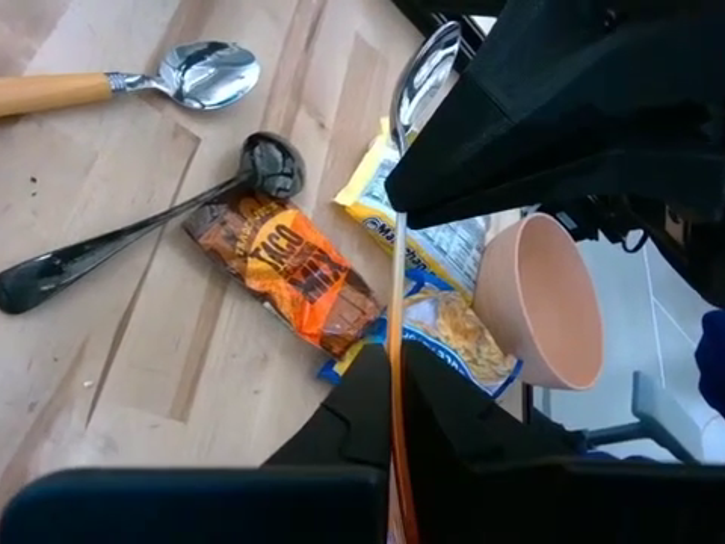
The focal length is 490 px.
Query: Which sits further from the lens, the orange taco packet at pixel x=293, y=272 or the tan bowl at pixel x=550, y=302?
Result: the tan bowl
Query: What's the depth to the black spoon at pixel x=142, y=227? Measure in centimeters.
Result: about 24.0 centimeters
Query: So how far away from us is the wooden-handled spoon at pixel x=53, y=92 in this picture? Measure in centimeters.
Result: about 22.2 centimeters
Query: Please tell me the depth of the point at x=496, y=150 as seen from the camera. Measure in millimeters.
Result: about 117 millimeters
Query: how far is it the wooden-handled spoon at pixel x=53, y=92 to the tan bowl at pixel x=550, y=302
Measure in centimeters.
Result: about 42.1 centimeters
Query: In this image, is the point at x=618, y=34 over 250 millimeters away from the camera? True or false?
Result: false
